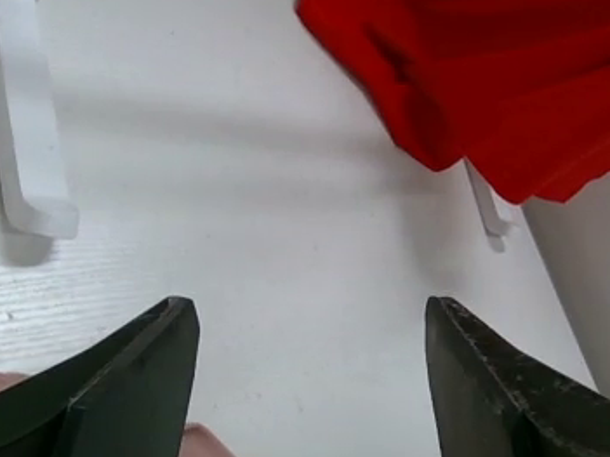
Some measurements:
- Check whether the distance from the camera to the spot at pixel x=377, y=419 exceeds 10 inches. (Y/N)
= Y
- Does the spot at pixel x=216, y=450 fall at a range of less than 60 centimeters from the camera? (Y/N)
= Y
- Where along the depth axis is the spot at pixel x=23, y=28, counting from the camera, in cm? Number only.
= 40
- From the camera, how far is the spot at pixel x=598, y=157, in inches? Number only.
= 21
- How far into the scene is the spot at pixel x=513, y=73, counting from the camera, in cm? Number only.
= 58
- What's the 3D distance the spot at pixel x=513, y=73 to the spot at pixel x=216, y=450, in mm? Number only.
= 401
